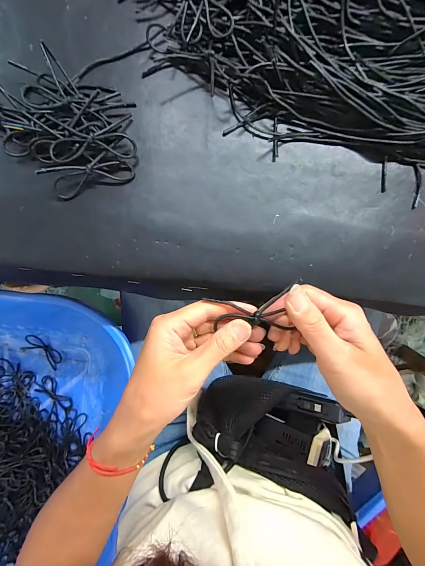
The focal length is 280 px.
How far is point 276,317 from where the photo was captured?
23.1 centimetres

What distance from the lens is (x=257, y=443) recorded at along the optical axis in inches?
12.88

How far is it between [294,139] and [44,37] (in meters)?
0.254

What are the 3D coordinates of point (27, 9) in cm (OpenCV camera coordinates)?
(-17.1, -25.3, 26.0)

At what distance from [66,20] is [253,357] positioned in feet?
1.164

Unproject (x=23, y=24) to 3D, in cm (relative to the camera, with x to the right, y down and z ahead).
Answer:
(-17.4, -23.8, 25.9)

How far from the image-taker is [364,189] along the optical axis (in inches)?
11.29

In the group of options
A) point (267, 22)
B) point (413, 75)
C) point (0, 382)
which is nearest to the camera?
point (267, 22)

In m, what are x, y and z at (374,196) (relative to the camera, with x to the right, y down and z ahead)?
(0.166, -0.089, 0.288)

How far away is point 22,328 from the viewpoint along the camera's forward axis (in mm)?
488

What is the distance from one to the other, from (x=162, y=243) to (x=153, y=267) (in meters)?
0.025

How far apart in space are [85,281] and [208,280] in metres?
0.120

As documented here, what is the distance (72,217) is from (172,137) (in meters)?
0.123

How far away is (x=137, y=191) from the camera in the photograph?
269 millimetres

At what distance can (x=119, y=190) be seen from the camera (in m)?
0.268

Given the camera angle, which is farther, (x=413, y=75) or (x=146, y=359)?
(x=413, y=75)

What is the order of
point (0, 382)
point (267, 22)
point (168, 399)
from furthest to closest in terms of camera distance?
point (0, 382), point (267, 22), point (168, 399)

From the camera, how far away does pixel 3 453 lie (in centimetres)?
45.9

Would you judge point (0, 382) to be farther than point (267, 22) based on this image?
Yes

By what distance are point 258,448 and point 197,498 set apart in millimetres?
88

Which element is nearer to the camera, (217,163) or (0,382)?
(217,163)

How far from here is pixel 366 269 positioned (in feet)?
0.933

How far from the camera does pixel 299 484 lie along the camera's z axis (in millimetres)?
299
